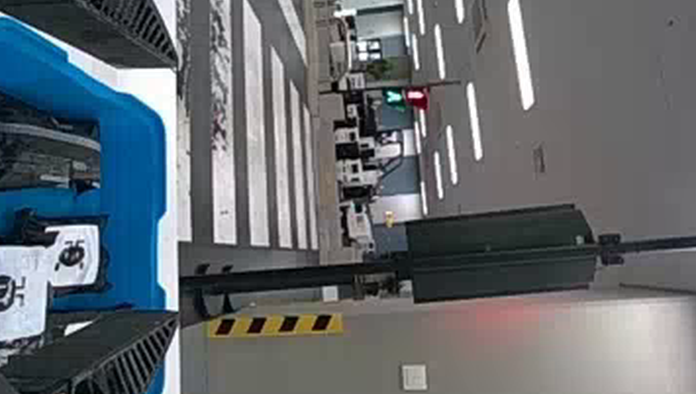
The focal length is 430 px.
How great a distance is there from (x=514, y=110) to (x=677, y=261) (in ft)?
9.482

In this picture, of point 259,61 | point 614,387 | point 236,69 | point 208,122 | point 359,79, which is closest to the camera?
point 614,387

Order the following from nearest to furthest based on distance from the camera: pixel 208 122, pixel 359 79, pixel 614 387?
1. pixel 614 387
2. pixel 208 122
3. pixel 359 79

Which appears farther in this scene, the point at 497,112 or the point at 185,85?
the point at 497,112

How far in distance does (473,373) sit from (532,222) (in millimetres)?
1003

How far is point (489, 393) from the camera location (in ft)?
7.474

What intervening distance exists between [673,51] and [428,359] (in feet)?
7.163

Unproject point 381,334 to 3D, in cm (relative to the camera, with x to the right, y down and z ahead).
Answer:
(18.1, 75.6, 237.2)

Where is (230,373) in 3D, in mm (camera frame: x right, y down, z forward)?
(-675, 1009, 2430)

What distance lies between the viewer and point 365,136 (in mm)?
8913

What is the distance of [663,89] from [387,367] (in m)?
2.256

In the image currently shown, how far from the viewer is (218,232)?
2.786 metres

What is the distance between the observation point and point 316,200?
23.041 ft

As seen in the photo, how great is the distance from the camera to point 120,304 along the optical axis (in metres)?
0.451

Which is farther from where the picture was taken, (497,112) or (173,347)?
(497,112)

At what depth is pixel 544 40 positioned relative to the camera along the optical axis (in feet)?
13.210

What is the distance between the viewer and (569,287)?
5.723ft

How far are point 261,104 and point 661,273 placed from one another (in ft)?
11.000

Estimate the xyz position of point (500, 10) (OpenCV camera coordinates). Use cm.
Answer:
(183.9, -225.2, 511.5)

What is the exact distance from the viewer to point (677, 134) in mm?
2415

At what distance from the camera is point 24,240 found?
1.110 feet

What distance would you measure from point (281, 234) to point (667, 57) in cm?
344.7

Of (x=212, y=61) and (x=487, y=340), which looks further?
(x=212, y=61)
